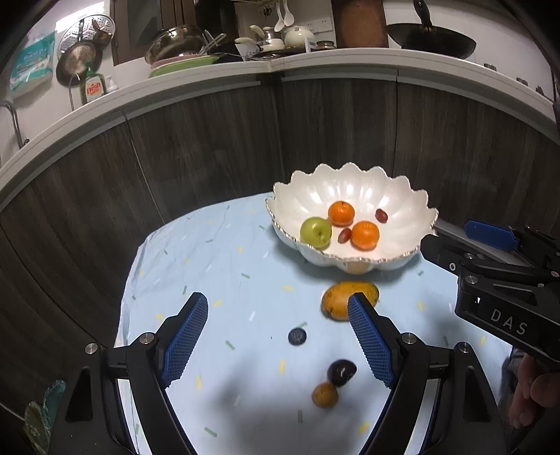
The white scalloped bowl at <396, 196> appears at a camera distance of 0.373 m.
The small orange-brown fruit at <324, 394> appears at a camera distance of 0.158 m.
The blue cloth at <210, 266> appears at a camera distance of 0.339 m.
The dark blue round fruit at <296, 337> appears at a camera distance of 0.225 m.
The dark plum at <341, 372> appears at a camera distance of 0.174 m.
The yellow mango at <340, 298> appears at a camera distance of 0.232 m.
